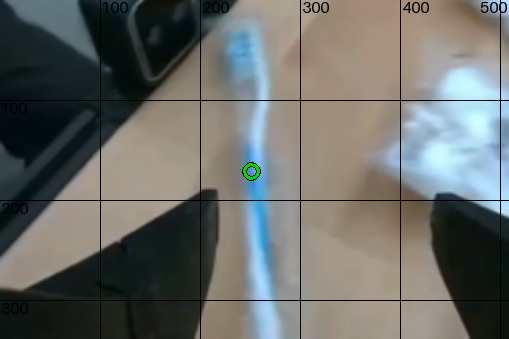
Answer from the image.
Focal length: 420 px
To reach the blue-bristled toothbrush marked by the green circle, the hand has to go left.
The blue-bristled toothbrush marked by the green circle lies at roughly 187 millimetres from the camera.
